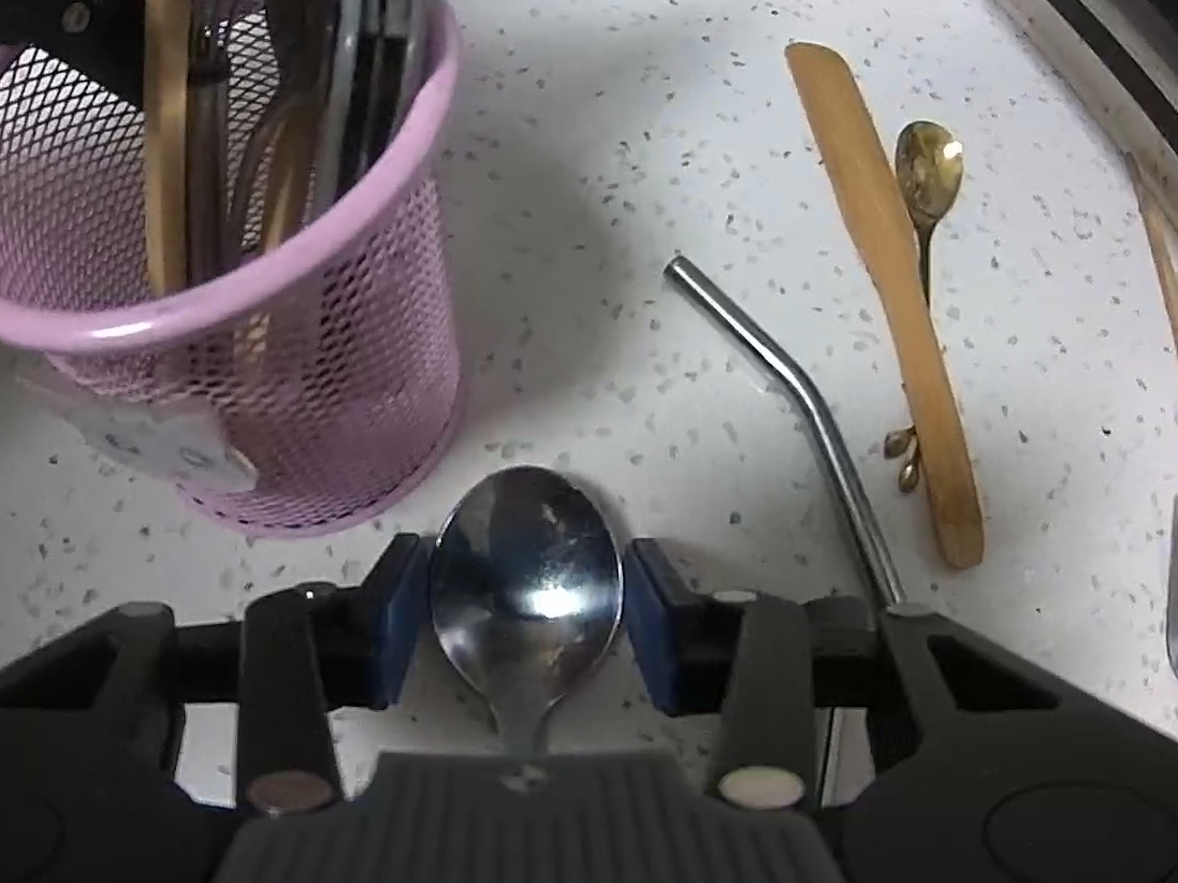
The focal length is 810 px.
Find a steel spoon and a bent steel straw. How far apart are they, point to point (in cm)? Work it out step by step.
Steel spoon: pixel (531, 559), depth ≈ 14.7 cm
Bent steel straw: pixel (799, 387), depth ≈ 18.9 cm
Gap across the image ≈ 7.2 cm
Depth gap = 18.9 - 14.7 = 4.2 cm
Straight-line distance = √(gap across the image² + depth gap²) = √(7.2² + 4.2²) = 8.3 cm
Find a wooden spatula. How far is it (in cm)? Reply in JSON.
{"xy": [885, 290], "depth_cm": 20.4}
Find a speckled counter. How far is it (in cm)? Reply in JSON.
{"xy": [595, 129], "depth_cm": 23.1}
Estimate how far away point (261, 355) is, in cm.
10.5
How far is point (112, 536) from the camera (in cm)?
17.2
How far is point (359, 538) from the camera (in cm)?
17.4
